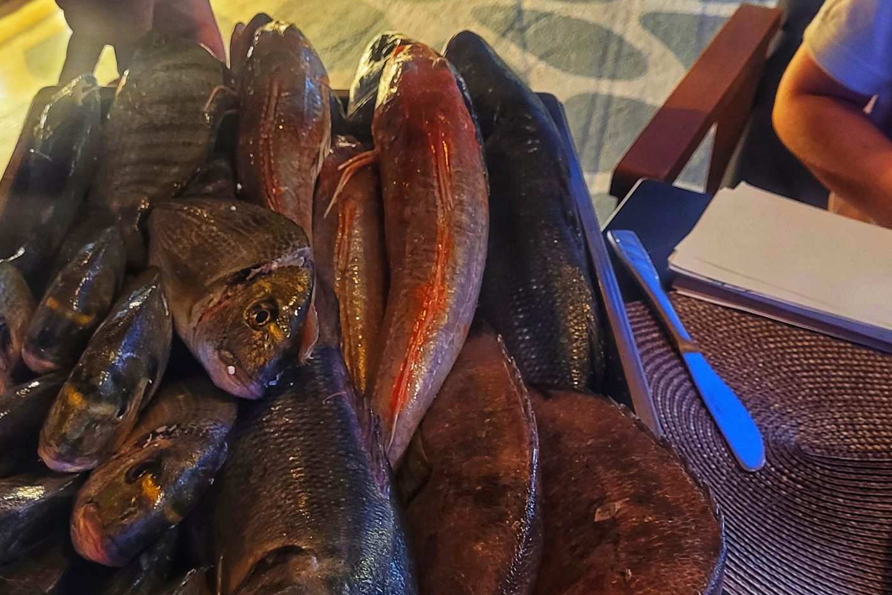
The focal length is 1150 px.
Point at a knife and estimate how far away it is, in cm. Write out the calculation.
Position in the image: (692, 356)
Opposite edges: (618, 232), (759, 468)
Size in pixels = √((759 − 618)² + (468 − 232)²) = 275 px
Physical size ≈ 16.7 cm
Depth = focal length × physical size / size in pixels = 1150 × 16.7 / 275 = 69.8 cm
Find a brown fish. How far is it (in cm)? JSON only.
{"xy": [468, 553], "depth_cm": 50.3}
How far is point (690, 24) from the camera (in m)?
1.954
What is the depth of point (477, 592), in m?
0.491
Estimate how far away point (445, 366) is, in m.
0.593
